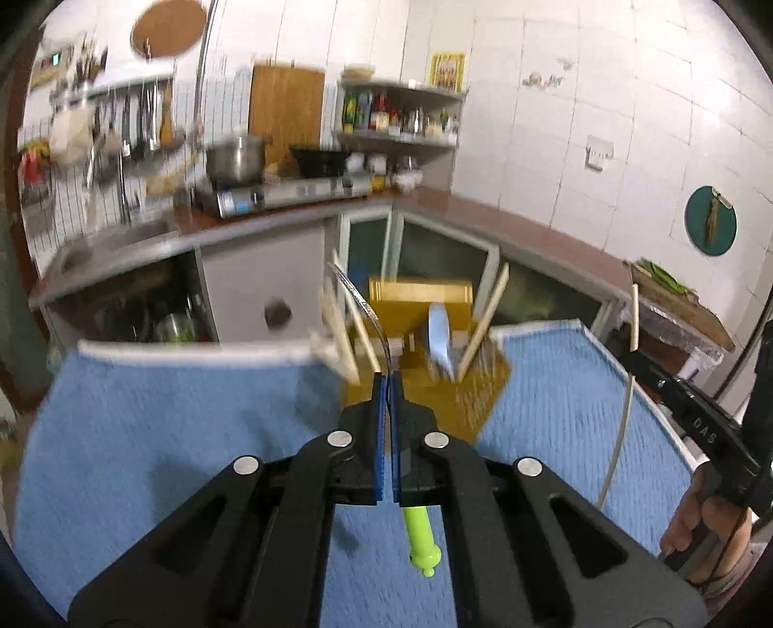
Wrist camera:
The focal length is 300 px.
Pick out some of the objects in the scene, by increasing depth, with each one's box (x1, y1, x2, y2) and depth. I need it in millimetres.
1. steel pot: [206, 135, 272, 187]; 896 mm
2. gas stove: [195, 173, 372, 218]; 922 mm
3. wooden cutting board: [248, 65, 324, 175]; 1201 mm

